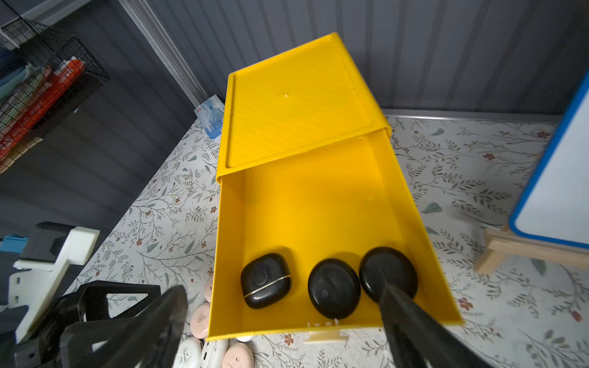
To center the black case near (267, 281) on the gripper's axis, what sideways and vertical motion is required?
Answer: left 2 cm, then down 9 cm
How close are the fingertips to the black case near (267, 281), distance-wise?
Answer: 12 cm
